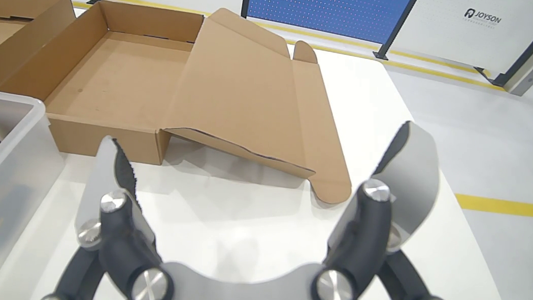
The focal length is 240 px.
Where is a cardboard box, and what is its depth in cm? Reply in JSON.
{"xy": [127, 73], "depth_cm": 42.7}
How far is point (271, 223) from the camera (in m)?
0.285
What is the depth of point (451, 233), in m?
0.308
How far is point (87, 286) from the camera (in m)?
0.073
